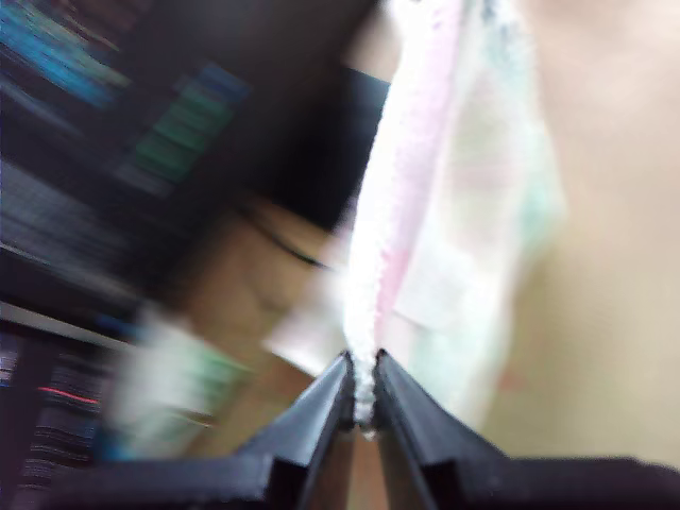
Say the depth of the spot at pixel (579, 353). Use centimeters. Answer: about 38.1 cm
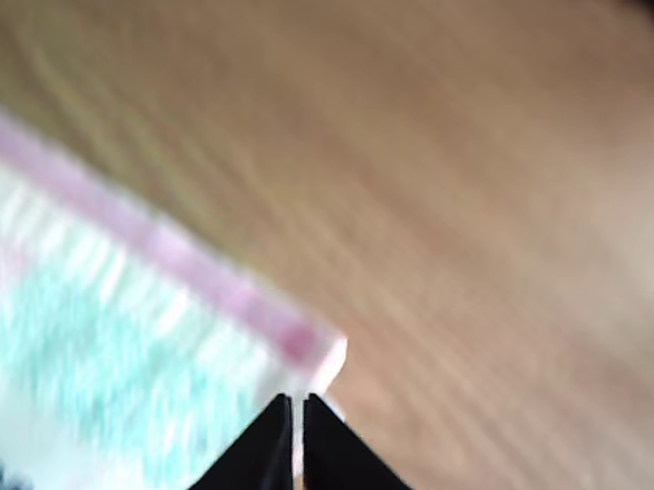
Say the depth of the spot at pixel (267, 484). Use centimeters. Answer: about 9.4 cm
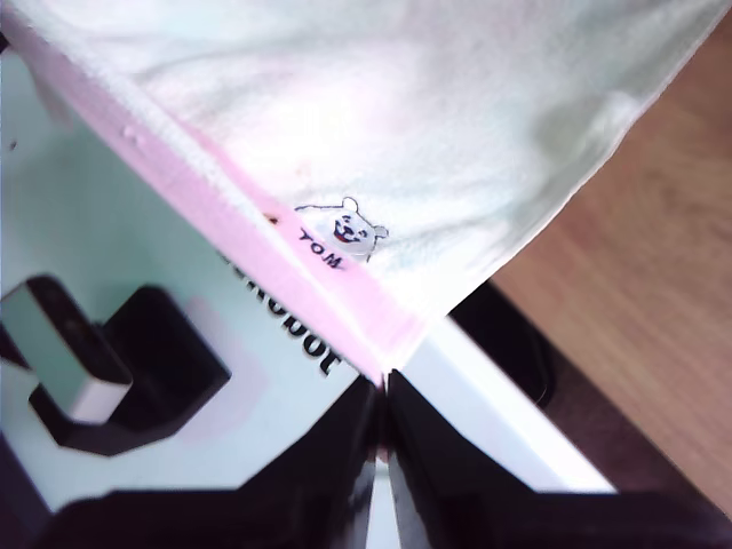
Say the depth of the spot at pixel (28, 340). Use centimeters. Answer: about 24.9 cm
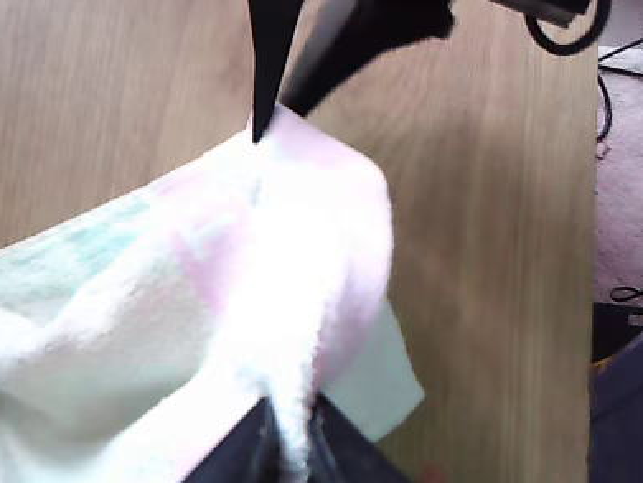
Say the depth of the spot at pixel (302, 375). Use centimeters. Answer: about 12.7 cm
